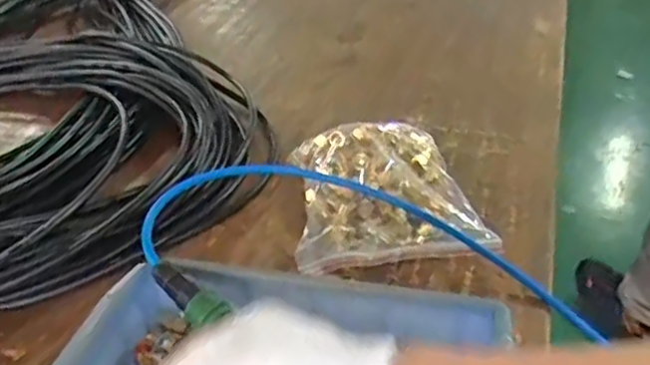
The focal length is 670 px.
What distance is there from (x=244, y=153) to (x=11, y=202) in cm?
27.2

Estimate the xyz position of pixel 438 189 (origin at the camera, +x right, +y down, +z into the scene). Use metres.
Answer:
(0.116, 0.008, 0.691)

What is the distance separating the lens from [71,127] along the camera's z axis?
883mm

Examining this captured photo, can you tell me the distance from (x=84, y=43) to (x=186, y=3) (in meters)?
0.53

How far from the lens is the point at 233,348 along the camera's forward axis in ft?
1.02

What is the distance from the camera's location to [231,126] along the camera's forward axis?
880mm

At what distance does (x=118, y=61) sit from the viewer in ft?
3.15

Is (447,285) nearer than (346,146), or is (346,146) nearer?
(447,285)

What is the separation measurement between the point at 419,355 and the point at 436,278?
0.31 m

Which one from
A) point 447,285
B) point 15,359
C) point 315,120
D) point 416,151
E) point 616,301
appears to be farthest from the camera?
point 616,301

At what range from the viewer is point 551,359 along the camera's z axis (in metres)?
0.33

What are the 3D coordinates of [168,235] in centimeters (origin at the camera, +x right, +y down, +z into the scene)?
(-16.7, 5.7, 72.1)

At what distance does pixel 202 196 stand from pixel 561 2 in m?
1.13

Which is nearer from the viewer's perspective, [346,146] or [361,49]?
[346,146]

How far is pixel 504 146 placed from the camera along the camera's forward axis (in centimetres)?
82.4

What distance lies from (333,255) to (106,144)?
360 millimetres

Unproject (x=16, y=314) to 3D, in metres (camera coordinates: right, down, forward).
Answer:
(-0.286, 0.123, 0.625)

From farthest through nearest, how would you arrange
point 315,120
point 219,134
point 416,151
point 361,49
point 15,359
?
point 361,49 → point 315,120 → point 219,134 → point 416,151 → point 15,359

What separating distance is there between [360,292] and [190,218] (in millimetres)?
295

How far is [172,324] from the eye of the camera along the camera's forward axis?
1.828 ft

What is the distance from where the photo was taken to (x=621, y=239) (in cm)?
195.0

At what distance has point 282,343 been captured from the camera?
0.31m

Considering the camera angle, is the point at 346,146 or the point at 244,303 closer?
the point at 244,303
